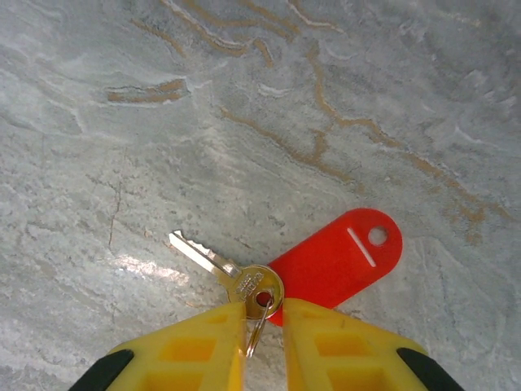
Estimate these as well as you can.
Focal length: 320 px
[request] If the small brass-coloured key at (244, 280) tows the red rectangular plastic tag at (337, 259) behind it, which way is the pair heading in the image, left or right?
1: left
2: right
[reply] 1
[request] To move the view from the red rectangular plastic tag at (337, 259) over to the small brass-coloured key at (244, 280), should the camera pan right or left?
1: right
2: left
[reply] 2
